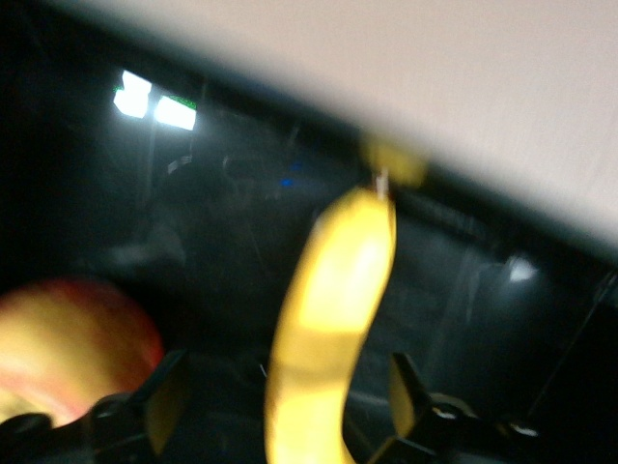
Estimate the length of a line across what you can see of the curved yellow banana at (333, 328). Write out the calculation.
Real size ≈ 3.6 cm
Opposite edges: (279, 318), (365, 335)
Size in the image = √((365 − 279)² + (335 − 318)²) = 88 px
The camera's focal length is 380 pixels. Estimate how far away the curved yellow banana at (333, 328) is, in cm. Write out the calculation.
Distance = focal length × real size ÷ size in the image = 380 × 3.6 ÷ 88 = 15.5 cm
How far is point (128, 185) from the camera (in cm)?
17.7
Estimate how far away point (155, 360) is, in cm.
15.7
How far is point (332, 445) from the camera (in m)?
0.161
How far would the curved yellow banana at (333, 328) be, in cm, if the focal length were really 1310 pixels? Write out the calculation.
Distance = focal length × real size ÷ size in the image = 1310 × 3.6 ÷ 88 = 53.6 cm
